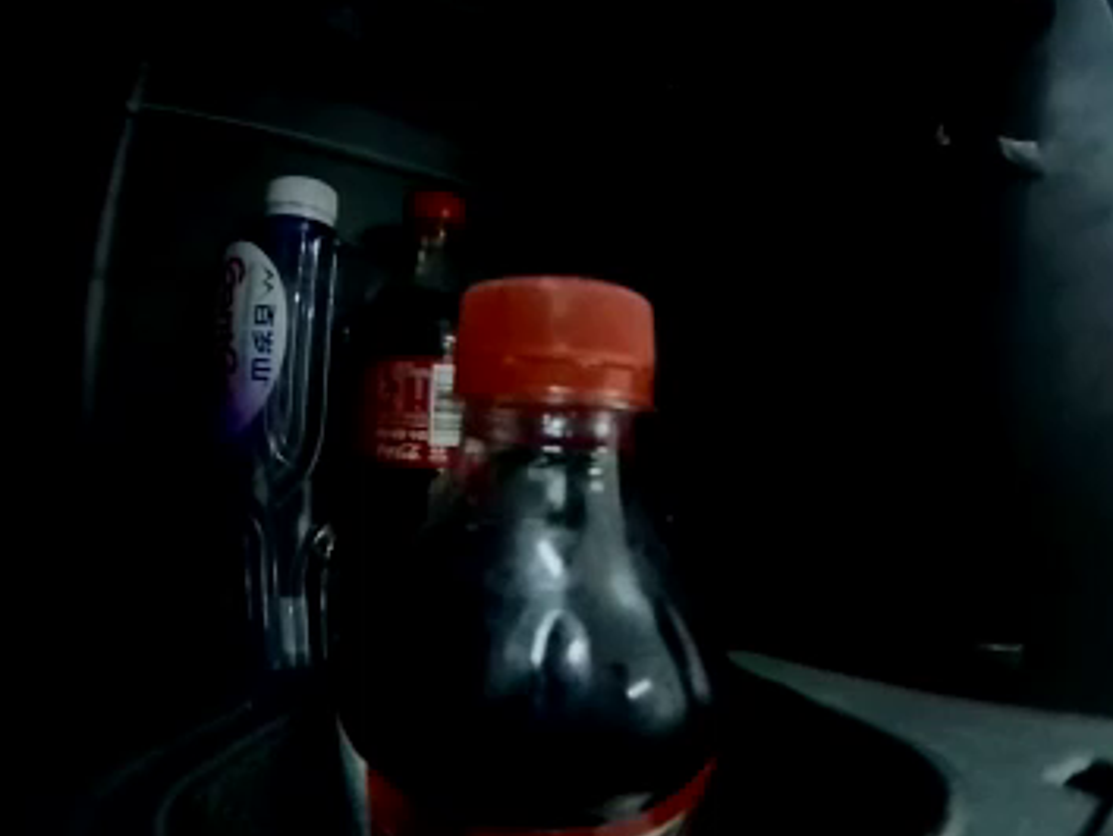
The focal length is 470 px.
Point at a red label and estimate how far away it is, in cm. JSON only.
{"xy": [407, 407], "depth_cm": 19.3}
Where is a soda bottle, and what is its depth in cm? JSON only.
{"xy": [523, 708], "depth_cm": 8.0}
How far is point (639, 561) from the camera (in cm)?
9.1
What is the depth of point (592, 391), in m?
0.09
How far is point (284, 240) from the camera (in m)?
0.17
